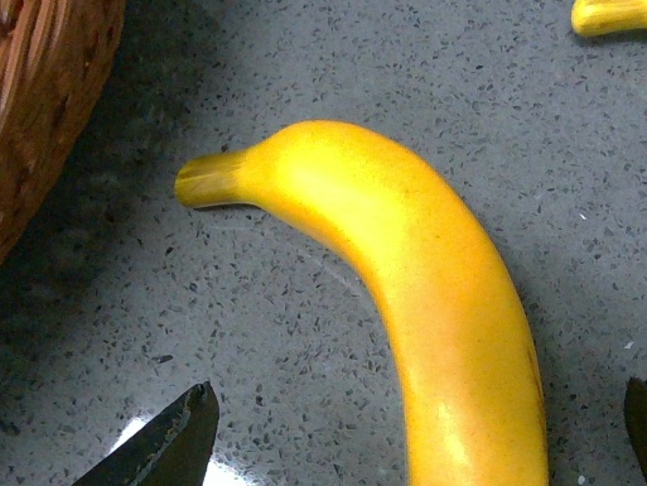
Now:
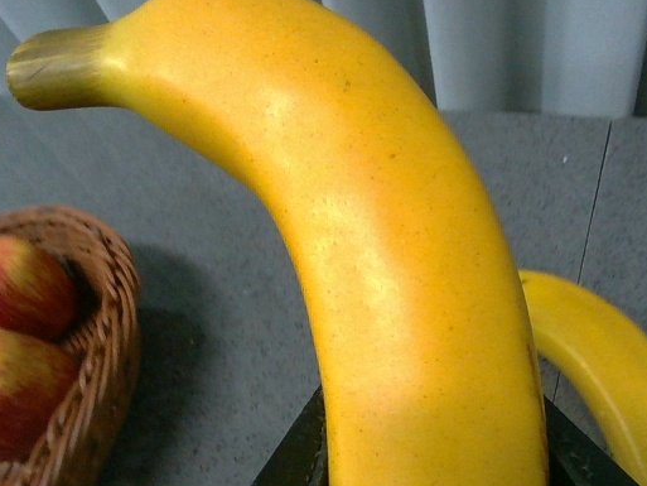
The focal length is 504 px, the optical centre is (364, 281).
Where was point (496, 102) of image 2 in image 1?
out of view
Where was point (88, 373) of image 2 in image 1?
out of view
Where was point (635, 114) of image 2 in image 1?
out of view
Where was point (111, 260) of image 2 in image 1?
out of view
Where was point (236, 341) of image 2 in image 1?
[284, 6]
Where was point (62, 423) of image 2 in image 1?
[8, 23]
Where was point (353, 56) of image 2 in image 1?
moved
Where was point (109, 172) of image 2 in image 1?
out of view
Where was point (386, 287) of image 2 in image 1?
moved
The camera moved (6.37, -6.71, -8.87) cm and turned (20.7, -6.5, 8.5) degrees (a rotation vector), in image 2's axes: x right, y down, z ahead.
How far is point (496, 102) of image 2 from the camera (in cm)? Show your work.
Match in image 1: out of view, so can't triangulate
Depth by eye ≈ 42.0 cm
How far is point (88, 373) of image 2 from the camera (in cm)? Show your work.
Match in image 1: out of view, so can't triangulate
Depth by eye ≈ 24.3 cm
